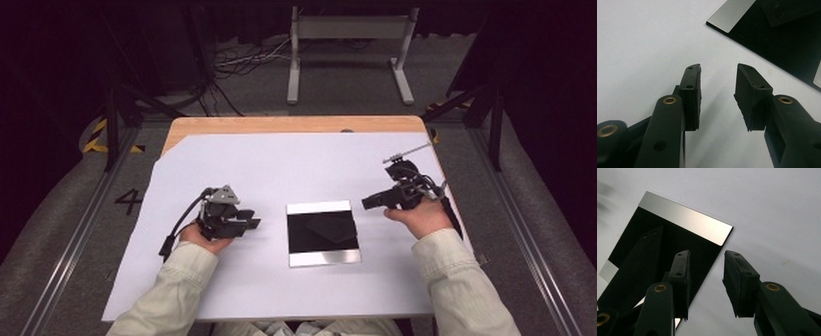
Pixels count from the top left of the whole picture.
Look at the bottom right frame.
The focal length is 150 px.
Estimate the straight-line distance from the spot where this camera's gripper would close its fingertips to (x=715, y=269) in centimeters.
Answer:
7.9

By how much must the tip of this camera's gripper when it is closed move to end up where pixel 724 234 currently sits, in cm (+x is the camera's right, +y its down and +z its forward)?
(2.2, -2.8, 8.2)

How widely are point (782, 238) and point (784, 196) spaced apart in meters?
0.05

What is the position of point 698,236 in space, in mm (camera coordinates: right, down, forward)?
(-14, -21, 202)

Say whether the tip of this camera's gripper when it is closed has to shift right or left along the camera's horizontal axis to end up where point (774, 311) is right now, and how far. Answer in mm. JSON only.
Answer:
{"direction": "right", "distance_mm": 26}

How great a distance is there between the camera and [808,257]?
0.17 metres

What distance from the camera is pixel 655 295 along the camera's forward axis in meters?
0.06

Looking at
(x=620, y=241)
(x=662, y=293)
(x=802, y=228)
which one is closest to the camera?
(x=662, y=293)

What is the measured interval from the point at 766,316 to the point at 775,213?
0.15 m

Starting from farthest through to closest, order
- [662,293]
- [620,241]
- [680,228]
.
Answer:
[620,241], [680,228], [662,293]

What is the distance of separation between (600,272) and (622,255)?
52mm

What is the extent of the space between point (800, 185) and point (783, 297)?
0.567ft

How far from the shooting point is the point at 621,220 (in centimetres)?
24.5

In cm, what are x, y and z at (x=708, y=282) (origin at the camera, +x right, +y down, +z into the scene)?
(-0.1, 3.7, 18.8)

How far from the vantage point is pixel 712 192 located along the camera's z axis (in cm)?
21.4

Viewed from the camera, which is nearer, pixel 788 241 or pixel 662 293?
pixel 662 293

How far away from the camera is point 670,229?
0.703 feet

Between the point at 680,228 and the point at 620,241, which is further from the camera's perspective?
the point at 620,241

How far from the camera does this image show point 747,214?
0.640 ft

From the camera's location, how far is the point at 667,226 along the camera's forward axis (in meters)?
0.22

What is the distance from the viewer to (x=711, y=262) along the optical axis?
0.627 feet

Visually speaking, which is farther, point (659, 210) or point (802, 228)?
point (659, 210)

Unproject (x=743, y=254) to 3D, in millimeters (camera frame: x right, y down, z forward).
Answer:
(40, 3, 186)

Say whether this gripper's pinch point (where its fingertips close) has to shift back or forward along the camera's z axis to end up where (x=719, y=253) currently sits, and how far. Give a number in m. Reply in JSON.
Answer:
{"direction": "forward", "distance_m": 0.080}

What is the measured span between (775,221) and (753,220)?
0.02m

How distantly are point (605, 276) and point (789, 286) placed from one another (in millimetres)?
257

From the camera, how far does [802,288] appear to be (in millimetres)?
165
